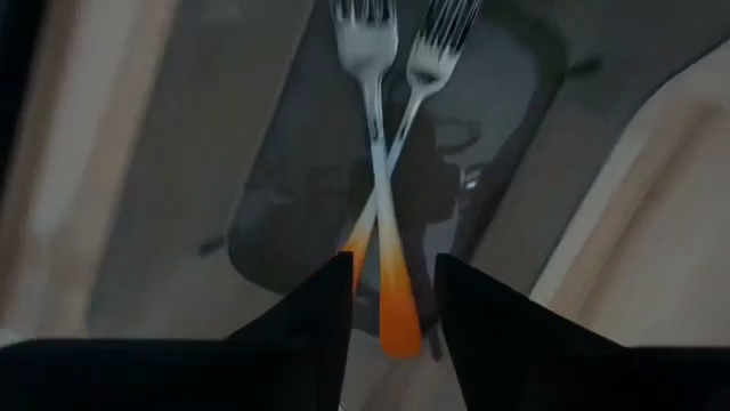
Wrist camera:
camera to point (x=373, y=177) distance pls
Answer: 178mm.
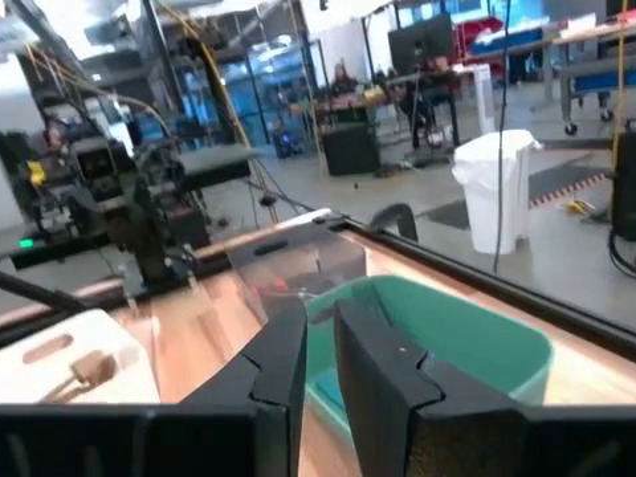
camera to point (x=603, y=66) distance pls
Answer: 3983mm.
